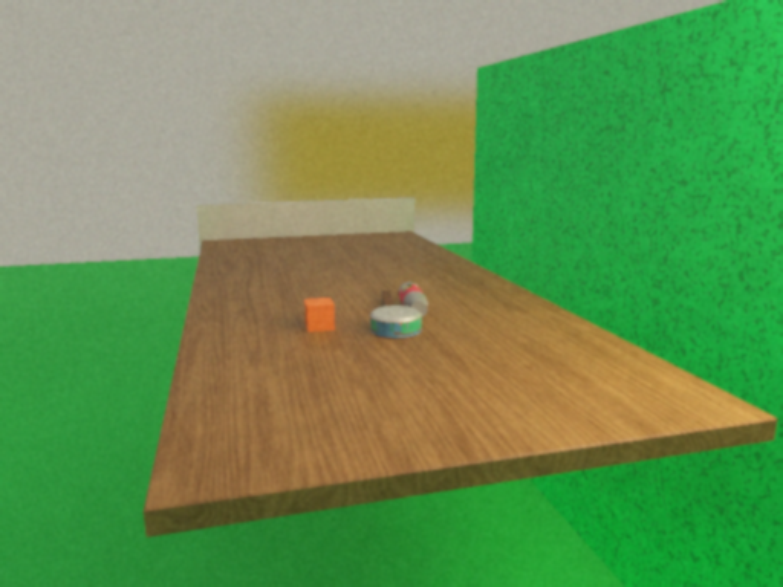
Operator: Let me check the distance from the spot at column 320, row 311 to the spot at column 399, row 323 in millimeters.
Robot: 142 mm
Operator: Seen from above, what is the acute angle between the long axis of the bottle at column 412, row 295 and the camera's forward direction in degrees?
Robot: 7°
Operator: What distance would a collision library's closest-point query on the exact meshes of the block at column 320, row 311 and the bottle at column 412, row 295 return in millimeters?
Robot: 136 mm
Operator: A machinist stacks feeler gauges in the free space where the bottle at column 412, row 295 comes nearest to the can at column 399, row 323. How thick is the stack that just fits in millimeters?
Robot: 24 mm
